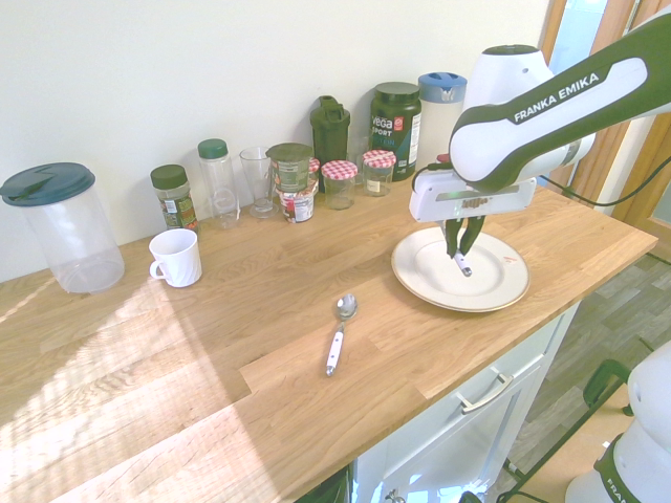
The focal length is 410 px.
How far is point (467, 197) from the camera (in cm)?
64.3
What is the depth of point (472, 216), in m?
0.684
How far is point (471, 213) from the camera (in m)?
0.665
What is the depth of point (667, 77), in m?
0.318
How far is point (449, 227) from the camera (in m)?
0.707
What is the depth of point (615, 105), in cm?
34.9
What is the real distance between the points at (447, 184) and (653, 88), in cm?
30.7
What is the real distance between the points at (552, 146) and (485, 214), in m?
0.276
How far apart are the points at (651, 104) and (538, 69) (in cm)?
18.8
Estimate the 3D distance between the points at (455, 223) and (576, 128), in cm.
31.2
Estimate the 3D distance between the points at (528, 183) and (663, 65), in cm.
32.9
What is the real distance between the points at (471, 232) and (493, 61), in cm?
28.1
